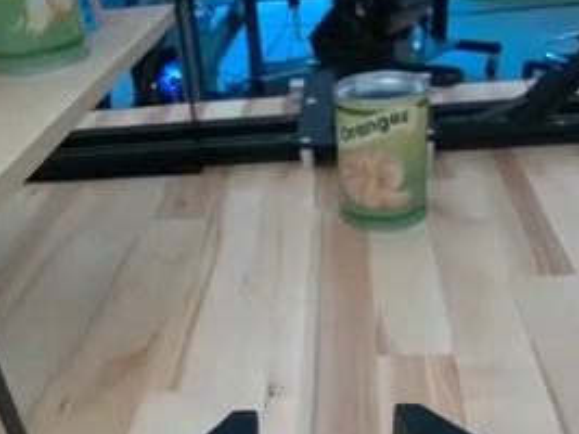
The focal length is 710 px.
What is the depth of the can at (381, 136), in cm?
50.1
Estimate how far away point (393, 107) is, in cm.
47.4
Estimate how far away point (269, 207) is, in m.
0.57
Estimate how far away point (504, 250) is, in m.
0.48
